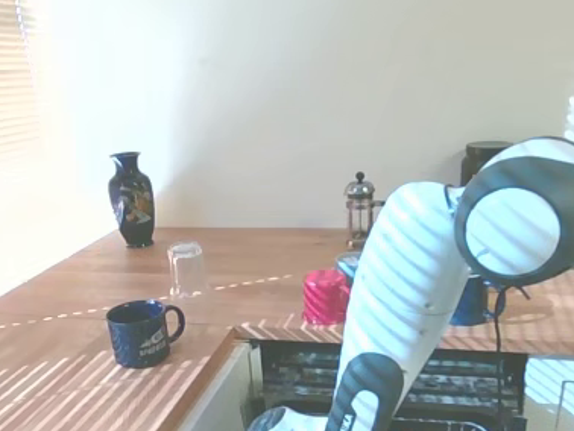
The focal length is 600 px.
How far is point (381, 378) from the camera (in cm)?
61.2
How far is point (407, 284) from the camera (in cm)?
60.1
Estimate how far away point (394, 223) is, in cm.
60.0
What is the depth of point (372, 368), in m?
0.613
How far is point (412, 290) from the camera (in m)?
0.603
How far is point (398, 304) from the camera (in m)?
0.611
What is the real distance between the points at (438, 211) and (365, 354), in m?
0.159
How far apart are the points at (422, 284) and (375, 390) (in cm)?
11.8
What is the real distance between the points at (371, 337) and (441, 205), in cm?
14.9
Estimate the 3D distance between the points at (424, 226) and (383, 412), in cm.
19.2
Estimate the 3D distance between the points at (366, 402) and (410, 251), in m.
0.161
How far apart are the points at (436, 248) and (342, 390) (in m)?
0.176
